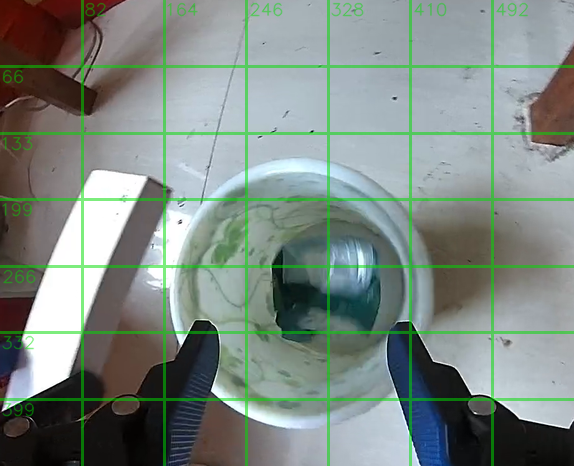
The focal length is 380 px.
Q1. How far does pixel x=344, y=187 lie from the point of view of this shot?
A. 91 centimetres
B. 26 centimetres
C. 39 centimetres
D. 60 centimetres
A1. B

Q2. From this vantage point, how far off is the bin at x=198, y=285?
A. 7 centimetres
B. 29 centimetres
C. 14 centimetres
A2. B

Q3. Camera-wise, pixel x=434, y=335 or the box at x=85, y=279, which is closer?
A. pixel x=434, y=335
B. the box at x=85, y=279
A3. B

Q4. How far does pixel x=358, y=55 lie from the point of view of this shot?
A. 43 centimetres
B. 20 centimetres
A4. A

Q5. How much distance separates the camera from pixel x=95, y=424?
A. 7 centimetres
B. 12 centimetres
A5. A

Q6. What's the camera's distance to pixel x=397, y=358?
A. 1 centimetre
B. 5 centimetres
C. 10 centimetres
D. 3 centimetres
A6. C

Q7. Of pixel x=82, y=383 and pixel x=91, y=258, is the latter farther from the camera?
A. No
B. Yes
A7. B

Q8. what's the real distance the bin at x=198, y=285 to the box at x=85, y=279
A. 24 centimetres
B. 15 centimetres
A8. B

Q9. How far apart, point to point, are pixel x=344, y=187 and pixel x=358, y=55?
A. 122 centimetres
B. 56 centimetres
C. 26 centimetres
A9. C

